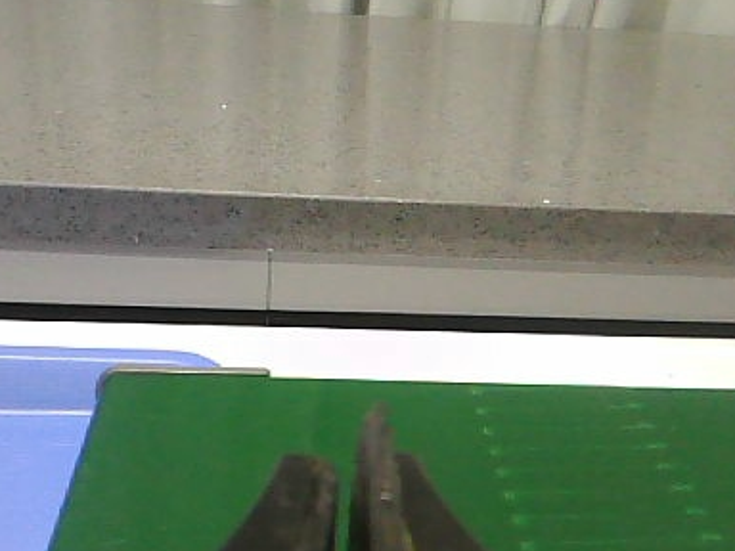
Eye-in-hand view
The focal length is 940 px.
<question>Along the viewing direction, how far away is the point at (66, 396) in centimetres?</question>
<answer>51.2 cm</answer>
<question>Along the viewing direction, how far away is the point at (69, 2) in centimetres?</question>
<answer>110.5 cm</answer>
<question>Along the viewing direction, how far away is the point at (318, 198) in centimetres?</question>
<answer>58.9 cm</answer>
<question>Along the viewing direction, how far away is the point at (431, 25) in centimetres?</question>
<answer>114.0 cm</answer>
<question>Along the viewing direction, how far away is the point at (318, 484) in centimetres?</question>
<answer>10.7 cm</answer>
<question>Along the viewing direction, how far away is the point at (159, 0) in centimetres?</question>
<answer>115.1 cm</answer>
